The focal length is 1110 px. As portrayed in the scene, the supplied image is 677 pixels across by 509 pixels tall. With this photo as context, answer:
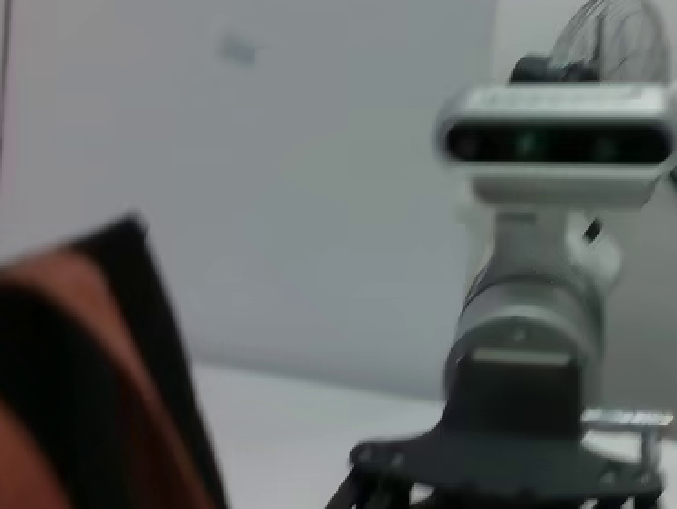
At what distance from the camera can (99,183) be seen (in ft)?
3.044

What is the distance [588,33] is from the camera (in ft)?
7.847

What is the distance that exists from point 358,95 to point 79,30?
238mm

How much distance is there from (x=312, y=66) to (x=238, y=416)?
28.1 cm

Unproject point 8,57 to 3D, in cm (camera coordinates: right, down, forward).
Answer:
(-27.4, -16.4, 91.9)

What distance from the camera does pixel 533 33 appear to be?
2422 millimetres

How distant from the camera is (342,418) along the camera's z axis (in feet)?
2.800

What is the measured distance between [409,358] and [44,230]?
325 millimetres

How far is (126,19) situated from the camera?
0.900m

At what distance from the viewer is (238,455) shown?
761 millimetres

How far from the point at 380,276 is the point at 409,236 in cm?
4.1

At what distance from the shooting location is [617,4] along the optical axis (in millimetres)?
2380

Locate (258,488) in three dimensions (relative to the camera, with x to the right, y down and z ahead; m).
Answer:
(-0.051, 0.148, 0.714)

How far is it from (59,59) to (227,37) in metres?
0.144

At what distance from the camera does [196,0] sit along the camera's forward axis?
888 mm

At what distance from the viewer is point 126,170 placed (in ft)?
3.027

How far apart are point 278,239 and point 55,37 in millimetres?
249

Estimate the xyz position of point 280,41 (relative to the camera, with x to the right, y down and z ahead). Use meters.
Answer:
(-0.047, -0.171, 0.884)
